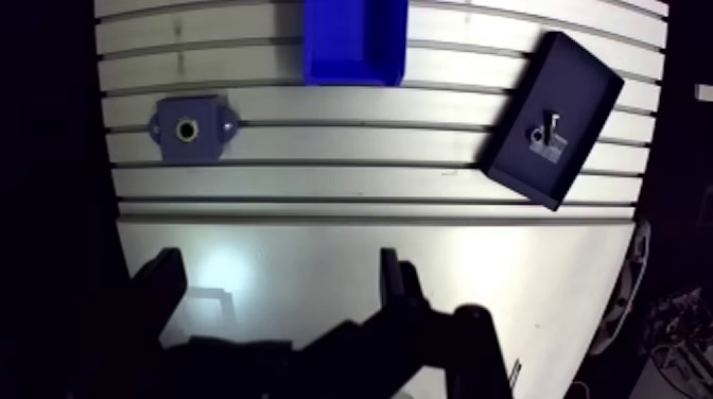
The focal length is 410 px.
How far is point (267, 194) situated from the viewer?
1.691 feet

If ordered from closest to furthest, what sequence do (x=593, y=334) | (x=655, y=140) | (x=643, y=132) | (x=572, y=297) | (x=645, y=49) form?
(x=645, y=49) → (x=643, y=132) → (x=572, y=297) → (x=593, y=334) → (x=655, y=140)

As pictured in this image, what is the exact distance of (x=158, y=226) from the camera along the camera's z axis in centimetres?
51.1

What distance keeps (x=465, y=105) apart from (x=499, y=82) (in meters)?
0.054

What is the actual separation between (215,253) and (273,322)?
13.9 centimetres

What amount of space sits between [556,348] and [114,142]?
2.593ft

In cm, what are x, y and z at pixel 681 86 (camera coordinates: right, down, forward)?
(154.0, -58.0, 137.2)

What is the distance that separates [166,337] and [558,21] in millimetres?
751

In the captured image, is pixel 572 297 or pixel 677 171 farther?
pixel 677 171

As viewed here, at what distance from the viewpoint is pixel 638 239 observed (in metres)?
0.555

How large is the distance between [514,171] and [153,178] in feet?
1.581

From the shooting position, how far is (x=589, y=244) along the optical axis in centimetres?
55.4

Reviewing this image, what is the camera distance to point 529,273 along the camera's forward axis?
571 millimetres

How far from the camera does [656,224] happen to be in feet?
5.430

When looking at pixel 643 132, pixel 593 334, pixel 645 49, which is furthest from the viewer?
pixel 593 334

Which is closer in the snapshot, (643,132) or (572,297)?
(643,132)

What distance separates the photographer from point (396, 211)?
534 mm

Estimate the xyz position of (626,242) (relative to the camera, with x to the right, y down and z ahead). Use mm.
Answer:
(450, 52, 556)

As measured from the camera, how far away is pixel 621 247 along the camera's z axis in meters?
0.559

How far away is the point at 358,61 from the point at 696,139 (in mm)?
2025

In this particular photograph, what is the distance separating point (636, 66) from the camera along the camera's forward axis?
451mm

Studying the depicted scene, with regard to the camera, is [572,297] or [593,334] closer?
[572,297]

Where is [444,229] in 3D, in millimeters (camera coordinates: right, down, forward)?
(122, 26, 534)
